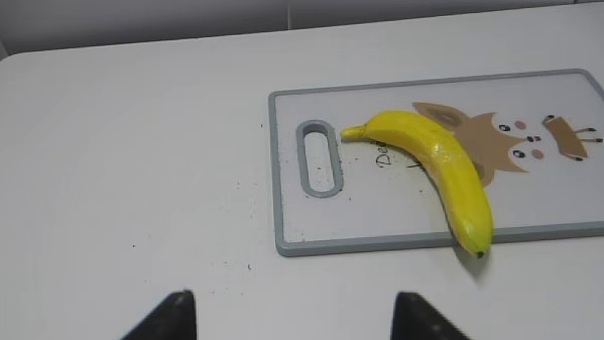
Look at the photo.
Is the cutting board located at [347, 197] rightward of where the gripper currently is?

Yes

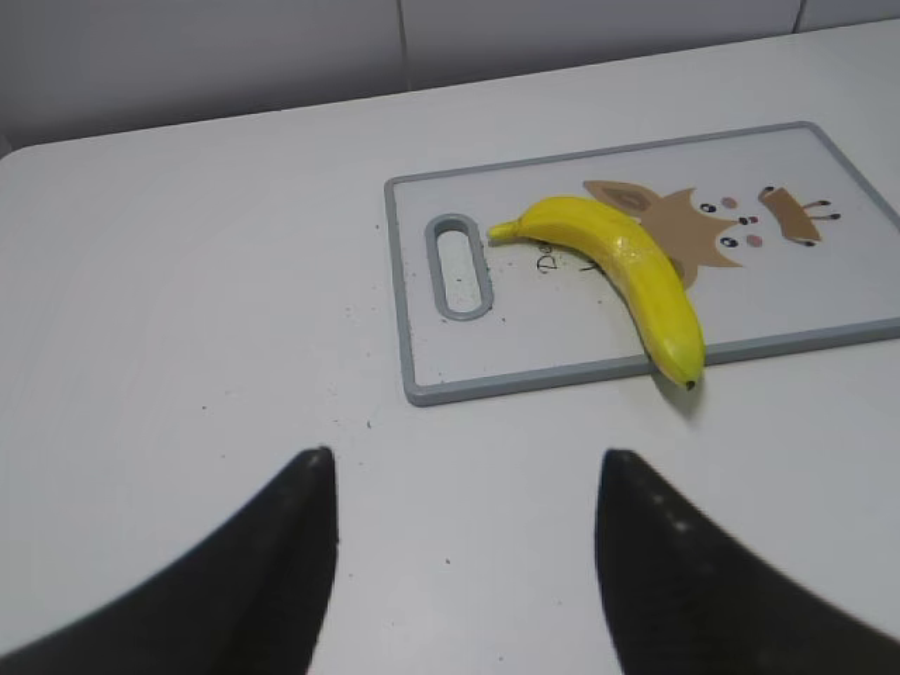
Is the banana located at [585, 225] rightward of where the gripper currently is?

Yes

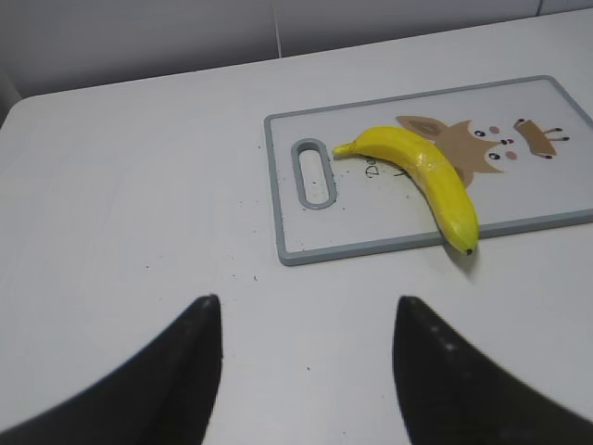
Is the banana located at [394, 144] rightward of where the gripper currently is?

Yes

